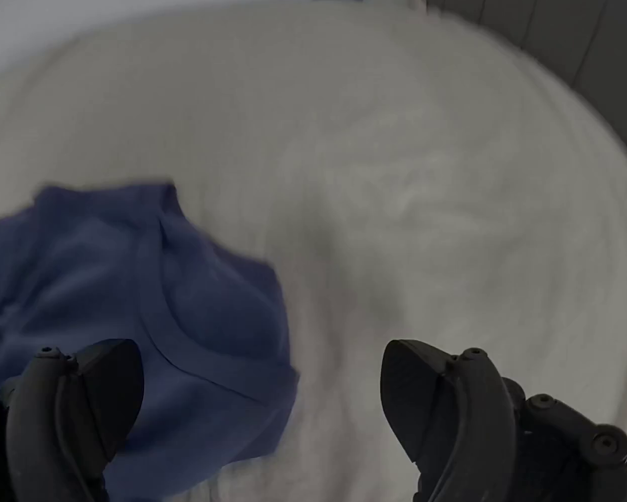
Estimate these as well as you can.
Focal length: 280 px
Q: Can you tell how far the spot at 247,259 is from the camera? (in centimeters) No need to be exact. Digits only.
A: 17
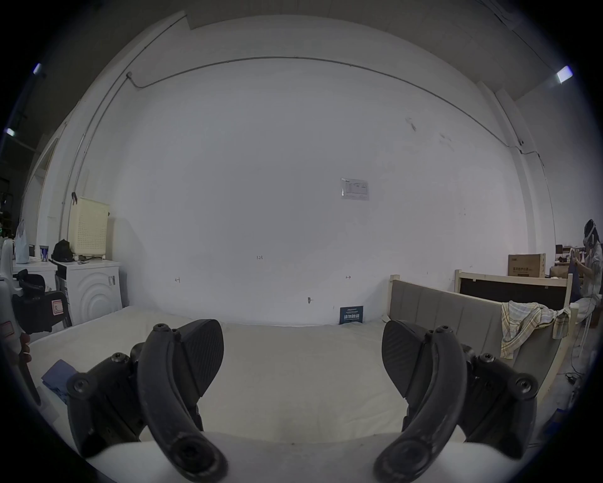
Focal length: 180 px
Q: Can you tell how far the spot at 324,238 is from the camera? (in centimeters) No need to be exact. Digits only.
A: 122
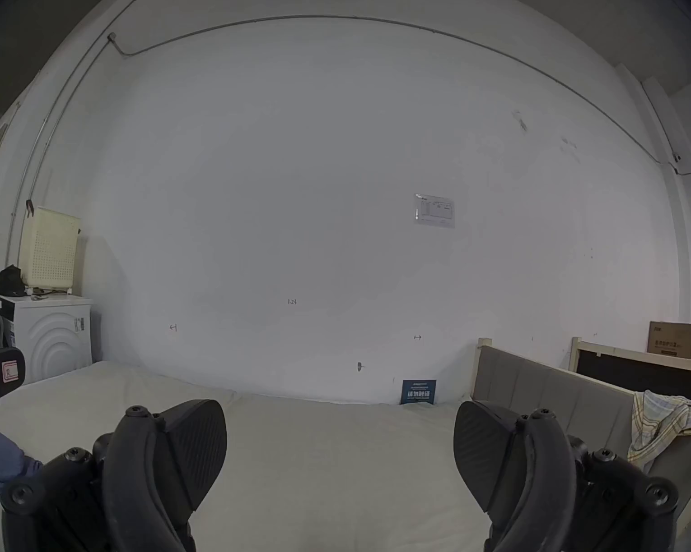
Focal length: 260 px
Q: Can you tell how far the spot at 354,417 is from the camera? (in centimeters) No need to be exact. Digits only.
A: 95
